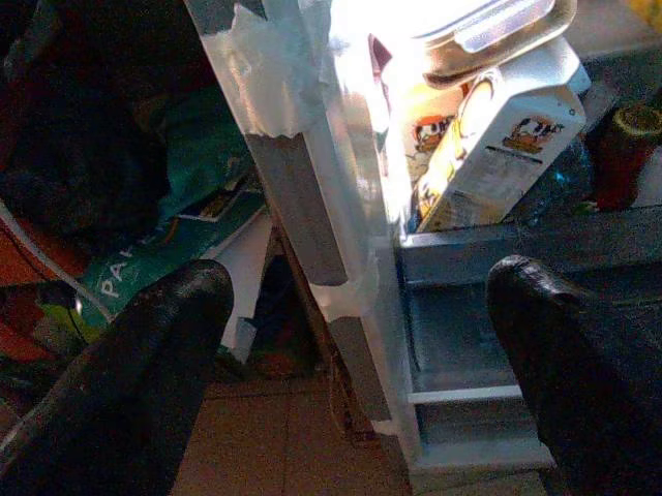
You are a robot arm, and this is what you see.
The estimated depth of the point at (548, 352) from the camera is 3 inches.
The estimated depth of the point at (354, 332) from the camera is 11 inches.
The estimated depth of the point at (47, 177) from the camera is 16 inches.
The estimated depth of the point at (505, 50) from the camera is 12 inches.
The estimated depth of the point at (291, 409) from the camera is 32 inches.
